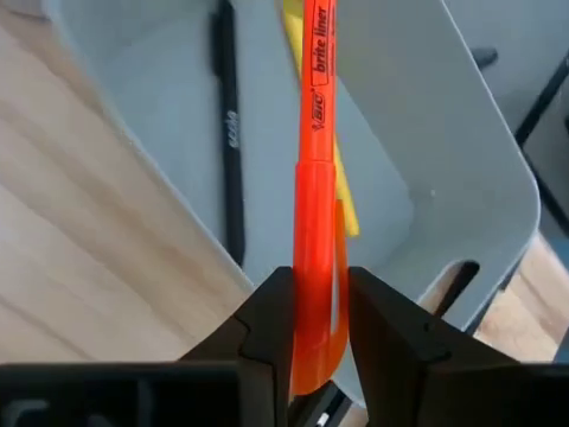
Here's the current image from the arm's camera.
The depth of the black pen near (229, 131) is 20.5 cm.
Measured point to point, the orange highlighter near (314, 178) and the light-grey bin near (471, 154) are 14.5 cm apart.
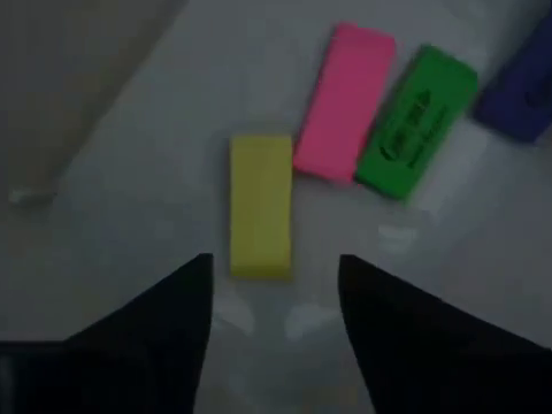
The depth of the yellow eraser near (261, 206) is 12.4 cm.
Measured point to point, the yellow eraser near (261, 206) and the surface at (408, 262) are 5.6 cm apart.
